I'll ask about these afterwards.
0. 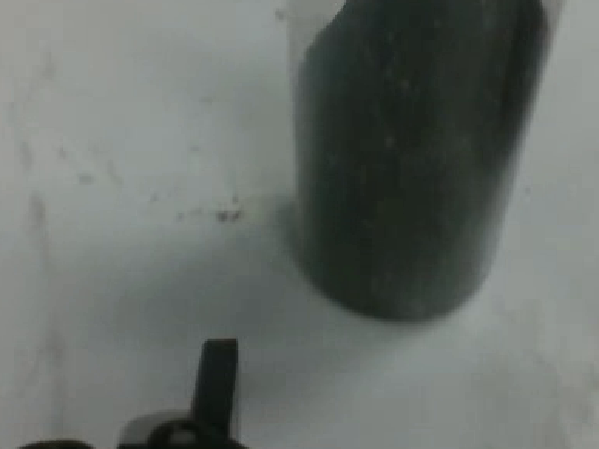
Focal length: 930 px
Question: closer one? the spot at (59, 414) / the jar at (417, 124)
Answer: The jar at (417, 124).

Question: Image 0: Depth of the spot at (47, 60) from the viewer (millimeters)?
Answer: Approx. 366 mm.

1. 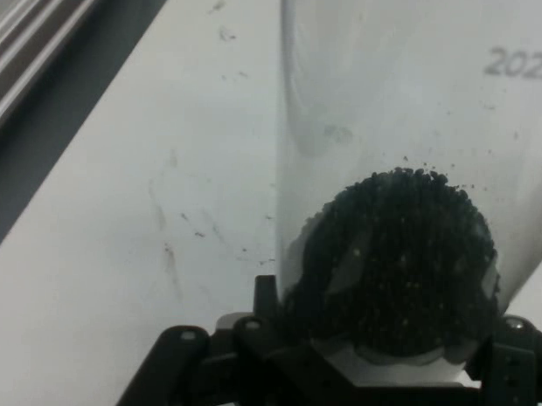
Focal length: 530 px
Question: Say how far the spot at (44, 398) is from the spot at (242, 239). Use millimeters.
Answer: Approx. 121 mm.

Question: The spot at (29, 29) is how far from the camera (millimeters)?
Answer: Approx. 487 mm.

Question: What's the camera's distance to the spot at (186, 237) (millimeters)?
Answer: Approx. 291 mm.

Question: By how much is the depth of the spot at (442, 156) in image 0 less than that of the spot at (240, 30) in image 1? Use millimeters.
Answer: 166 mm.

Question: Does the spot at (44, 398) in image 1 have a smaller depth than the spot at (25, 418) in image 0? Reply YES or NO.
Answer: YES.

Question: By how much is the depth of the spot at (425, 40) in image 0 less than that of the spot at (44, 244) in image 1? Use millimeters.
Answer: 82 mm.

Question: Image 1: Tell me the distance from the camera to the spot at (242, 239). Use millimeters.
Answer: Approx. 290 mm.

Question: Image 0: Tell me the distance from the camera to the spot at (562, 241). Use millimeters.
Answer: Approx. 308 mm.

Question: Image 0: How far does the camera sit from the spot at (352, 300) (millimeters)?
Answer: Approx. 293 mm.

